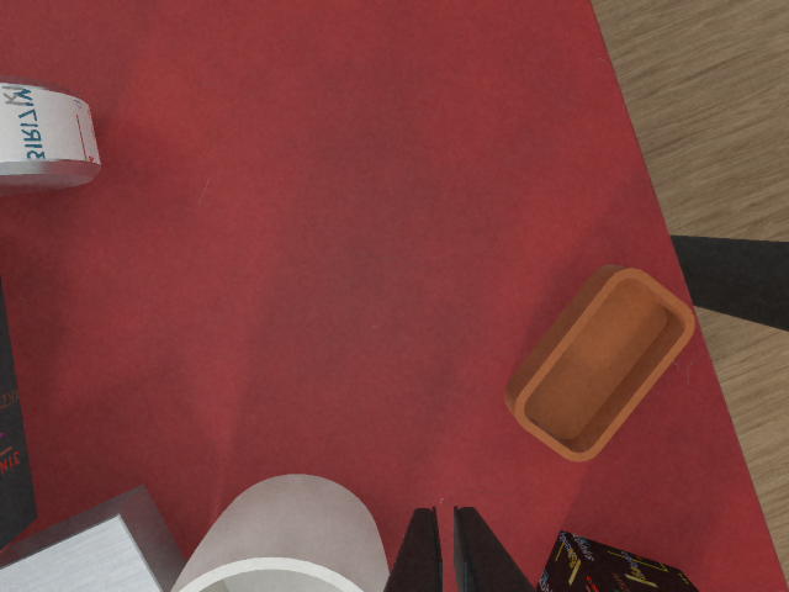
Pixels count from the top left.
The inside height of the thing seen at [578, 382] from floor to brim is 1.8 centimeters.
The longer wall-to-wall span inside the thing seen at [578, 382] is 8.4 centimeters.
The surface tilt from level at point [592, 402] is 0°.
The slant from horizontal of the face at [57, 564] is 0°.
